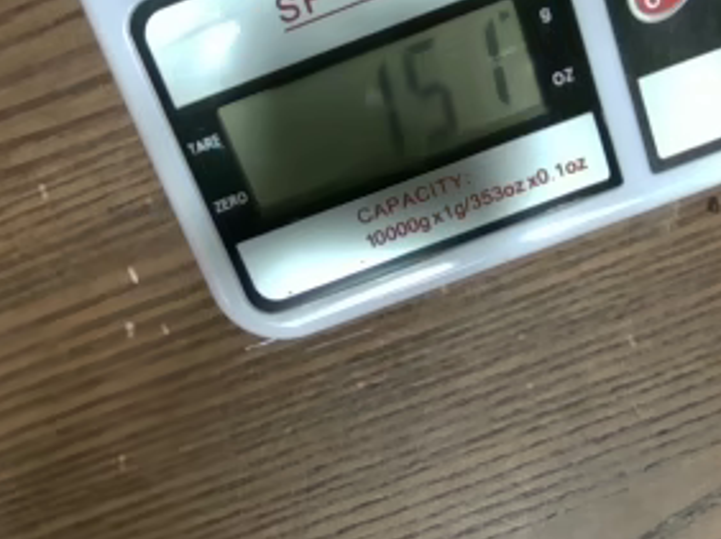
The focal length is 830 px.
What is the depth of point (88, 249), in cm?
15.9
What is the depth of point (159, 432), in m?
0.17
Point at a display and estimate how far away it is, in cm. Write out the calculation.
Position in the image: (397, 106)
Edges: (240, 168), (530, 58)
Span in the image = sqrt((530 - 240)**2 + (168 - 58)**2) = 310 px
Physical span ~ 5.1 cm
Distance = focal length * physical span / span in the image = 830 * 5.1 / 310 = 13.7 cm
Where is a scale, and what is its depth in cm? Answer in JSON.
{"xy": [476, 24], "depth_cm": 13.5}
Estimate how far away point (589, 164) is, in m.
0.14
